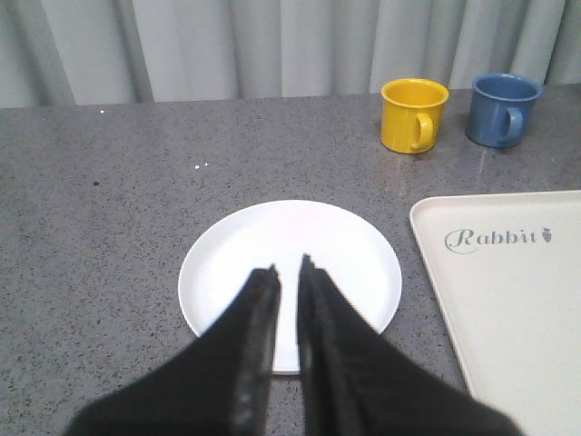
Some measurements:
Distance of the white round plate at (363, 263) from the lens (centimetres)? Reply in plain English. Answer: The white round plate at (363, 263) has a depth from the camera of 40.2 centimetres.
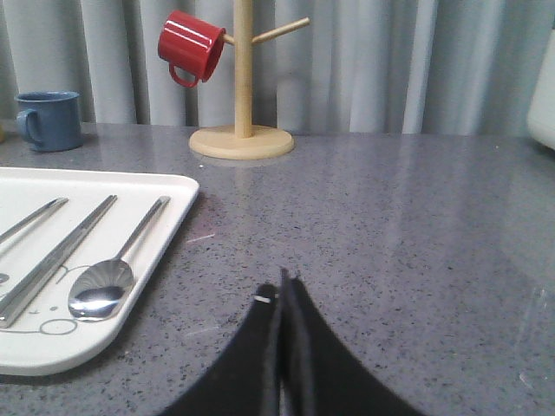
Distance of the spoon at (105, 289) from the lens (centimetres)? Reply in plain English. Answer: The spoon at (105, 289) has a depth from the camera of 26.5 centimetres.
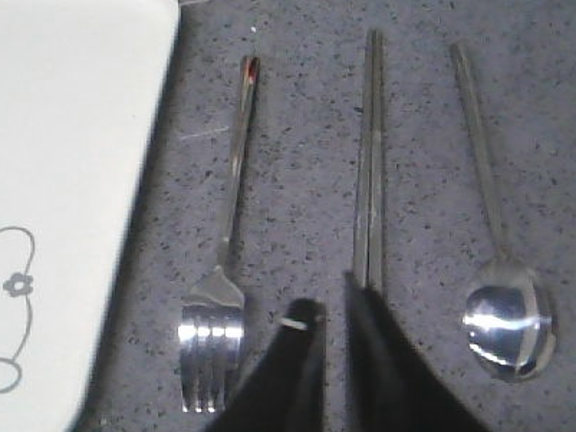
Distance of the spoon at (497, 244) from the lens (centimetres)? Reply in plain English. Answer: The spoon at (497, 244) has a depth from the camera of 30.8 centimetres.
